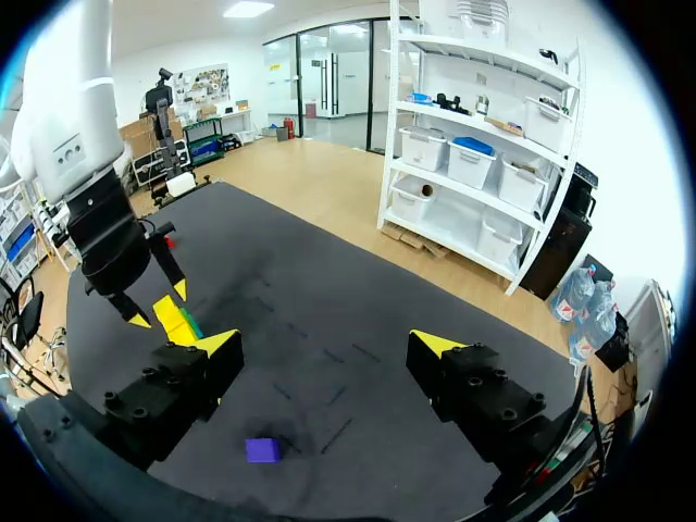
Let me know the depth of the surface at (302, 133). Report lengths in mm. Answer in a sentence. In camera coordinates, the surface at (302, 133) has a depth of 3721 mm.
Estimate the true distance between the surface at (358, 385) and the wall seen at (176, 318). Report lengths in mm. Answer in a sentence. From the surface at (358, 385) to the wall seen at (176, 318) it is 244 mm.
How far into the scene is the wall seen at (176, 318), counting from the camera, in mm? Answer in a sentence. The scene depth at the wall seen at (176, 318) is 227 mm.
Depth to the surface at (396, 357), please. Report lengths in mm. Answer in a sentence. Judging by eye, the surface at (396, 357) is 288 mm from the camera.
